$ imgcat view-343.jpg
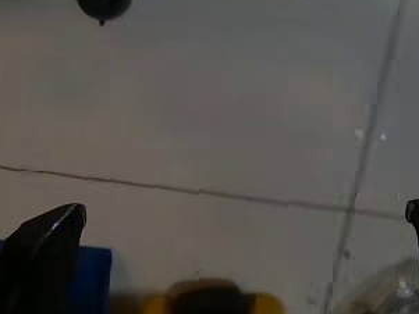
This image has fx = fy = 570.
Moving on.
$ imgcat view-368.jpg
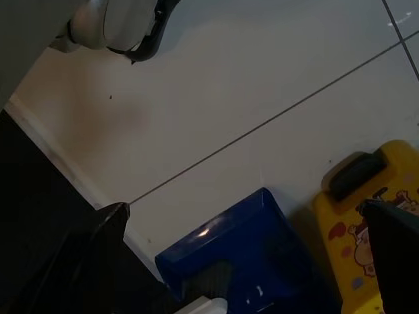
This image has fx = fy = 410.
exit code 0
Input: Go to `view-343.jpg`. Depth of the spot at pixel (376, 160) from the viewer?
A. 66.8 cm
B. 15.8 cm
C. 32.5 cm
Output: A
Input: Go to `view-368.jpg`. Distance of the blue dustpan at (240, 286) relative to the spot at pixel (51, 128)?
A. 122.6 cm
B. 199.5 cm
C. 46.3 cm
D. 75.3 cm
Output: C
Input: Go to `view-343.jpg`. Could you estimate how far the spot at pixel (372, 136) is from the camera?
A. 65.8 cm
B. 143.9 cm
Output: A
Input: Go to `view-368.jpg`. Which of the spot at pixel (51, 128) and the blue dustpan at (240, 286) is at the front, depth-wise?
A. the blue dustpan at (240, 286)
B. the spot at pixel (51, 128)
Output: B
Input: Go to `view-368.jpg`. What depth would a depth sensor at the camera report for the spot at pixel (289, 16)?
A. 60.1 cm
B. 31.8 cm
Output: A
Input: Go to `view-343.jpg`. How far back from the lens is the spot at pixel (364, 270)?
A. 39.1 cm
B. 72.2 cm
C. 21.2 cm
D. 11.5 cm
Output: B
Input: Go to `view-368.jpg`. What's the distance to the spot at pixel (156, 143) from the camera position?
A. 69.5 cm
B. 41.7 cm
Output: A
